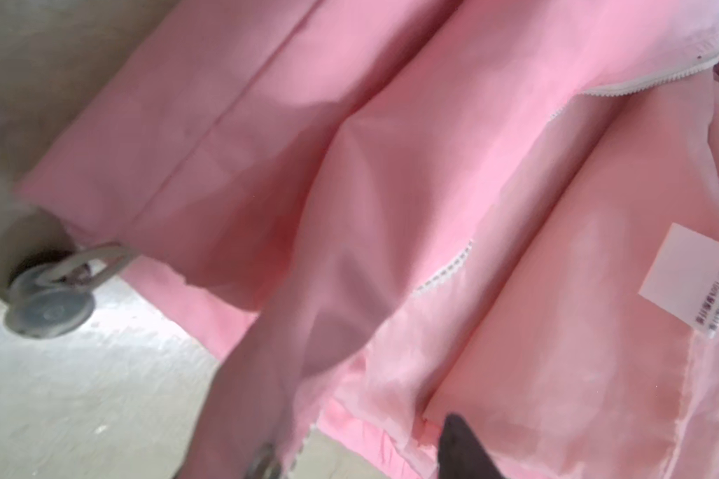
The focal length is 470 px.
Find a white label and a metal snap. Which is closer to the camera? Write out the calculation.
White label: at (693, 280), depth ~ 19.5 cm
Metal snap: at (261, 476), depth ~ 7.3 cm
Comparison: 7.3 < 19.5
Answer: metal snap
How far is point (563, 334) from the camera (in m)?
0.203
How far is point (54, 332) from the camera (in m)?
0.100
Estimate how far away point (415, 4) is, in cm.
11.6
